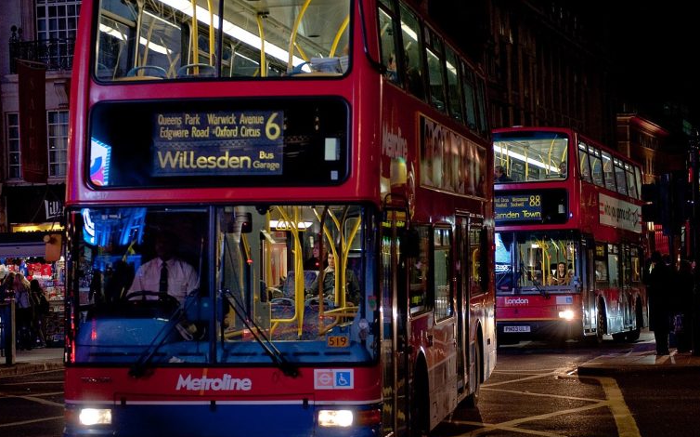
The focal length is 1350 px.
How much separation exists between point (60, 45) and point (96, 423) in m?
27.5

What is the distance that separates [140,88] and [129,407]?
233 centimetres

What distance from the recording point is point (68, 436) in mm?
9860

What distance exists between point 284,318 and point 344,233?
2.74ft

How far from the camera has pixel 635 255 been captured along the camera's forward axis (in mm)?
34018

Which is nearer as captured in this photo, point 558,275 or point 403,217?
point 403,217

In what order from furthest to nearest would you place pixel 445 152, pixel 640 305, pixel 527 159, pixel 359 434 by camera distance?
pixel 640 305 → pixel 527 159 → pixel 445 152 → pixel 359 434

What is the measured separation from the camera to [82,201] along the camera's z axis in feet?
32.5

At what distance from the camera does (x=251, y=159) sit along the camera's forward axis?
9837 millimetres

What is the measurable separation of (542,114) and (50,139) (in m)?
42.7

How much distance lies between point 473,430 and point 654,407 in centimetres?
298

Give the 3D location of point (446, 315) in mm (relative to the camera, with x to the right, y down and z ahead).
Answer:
(938, 947, 13178)

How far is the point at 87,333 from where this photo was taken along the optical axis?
32.5 ft

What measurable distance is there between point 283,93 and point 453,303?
4.50 m

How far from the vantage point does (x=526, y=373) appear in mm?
21366

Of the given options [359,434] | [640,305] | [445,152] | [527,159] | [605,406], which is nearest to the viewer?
[359,434]

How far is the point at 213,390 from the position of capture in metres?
9.70

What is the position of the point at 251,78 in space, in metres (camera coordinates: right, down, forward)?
(-0.72, -1.02, 9.89)

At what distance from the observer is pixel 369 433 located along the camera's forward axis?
379 inches

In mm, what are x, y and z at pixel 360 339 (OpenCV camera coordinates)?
(77, 877, 9788)

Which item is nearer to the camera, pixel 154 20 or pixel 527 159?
pixel 154 20

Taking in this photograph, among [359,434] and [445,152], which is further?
[445,152]

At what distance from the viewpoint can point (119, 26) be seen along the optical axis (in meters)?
10.6
